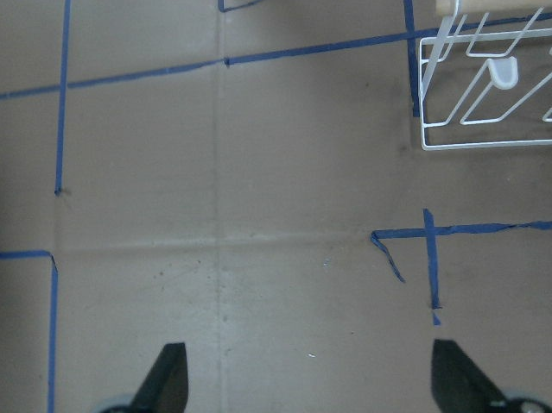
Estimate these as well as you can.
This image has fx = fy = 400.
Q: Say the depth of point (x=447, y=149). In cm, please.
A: About 45.7 cm.
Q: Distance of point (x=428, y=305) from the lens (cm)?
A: About 44.0 cm.
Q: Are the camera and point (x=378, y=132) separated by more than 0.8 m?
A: No.
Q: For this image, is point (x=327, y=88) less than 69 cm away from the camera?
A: Yes.
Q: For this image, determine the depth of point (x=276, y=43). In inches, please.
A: About 20.5 in.
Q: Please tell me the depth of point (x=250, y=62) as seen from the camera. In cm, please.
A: About 52.6 cm.
